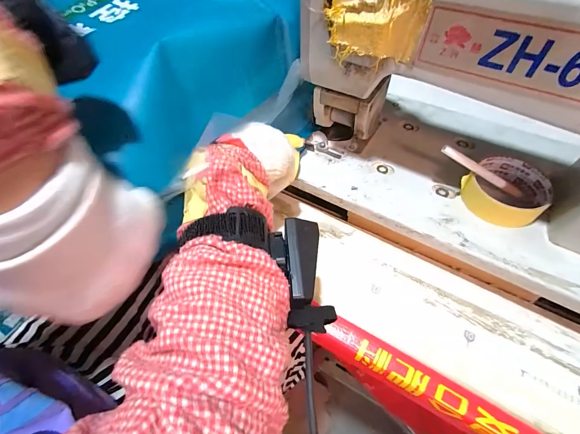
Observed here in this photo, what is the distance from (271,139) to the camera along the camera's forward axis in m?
0.293

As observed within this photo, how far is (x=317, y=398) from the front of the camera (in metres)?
0.868

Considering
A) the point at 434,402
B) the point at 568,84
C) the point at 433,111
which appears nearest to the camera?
the point at 568,84

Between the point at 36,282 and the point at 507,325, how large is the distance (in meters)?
0.394

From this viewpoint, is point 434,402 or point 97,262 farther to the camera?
point 434,402

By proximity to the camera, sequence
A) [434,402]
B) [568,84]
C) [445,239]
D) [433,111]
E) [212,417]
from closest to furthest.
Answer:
[212,417] < [568,84] < [434,402] < [445,239] < [433,111]

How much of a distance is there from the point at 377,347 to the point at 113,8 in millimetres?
471

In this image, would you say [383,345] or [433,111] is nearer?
[383,345]

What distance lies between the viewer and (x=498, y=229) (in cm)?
31.3

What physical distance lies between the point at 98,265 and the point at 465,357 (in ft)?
1.070

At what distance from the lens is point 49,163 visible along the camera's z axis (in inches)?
4.79

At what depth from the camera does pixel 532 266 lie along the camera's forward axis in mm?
288

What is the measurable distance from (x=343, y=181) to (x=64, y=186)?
289 millimetres

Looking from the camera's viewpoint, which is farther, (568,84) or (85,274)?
(568,84)

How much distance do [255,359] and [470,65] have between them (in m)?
0.272

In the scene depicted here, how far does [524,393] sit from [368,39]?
1.157 feet

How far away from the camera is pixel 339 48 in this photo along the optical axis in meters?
0.274

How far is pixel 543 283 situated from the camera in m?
0.276

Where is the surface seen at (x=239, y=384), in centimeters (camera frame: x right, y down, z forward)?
(-2.3, 7.6, 13.3)

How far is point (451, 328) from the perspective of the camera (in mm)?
307

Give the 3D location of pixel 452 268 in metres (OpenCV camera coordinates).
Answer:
(0.194, 0.061, 0.349)

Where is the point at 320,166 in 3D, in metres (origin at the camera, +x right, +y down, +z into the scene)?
(0.039, -0.066, 0.381)

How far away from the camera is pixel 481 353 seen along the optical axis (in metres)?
0.292
